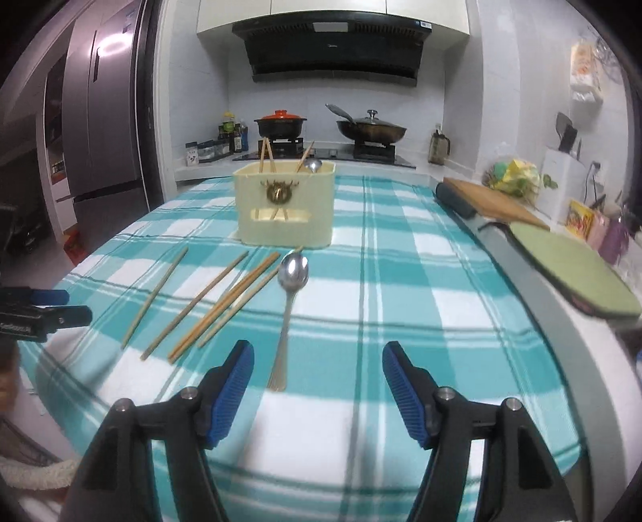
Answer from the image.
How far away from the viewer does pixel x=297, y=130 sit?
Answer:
100.3 cm
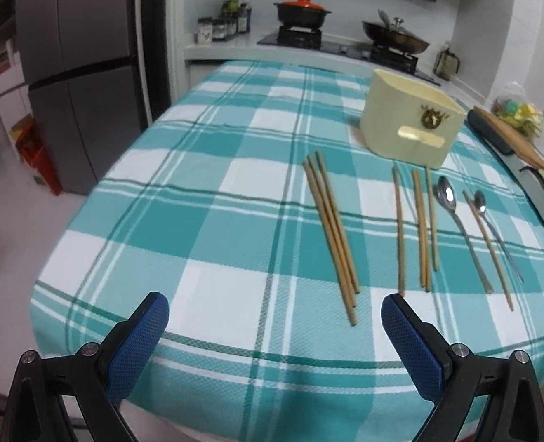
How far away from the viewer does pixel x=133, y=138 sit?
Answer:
95.2 cm
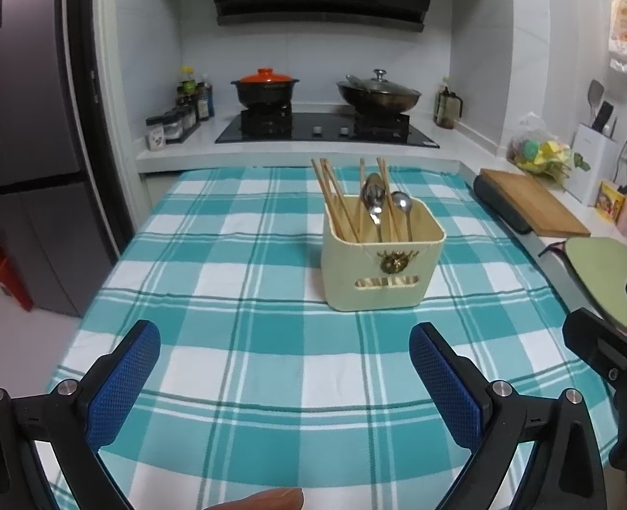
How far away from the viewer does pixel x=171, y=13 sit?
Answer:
82.4 cm
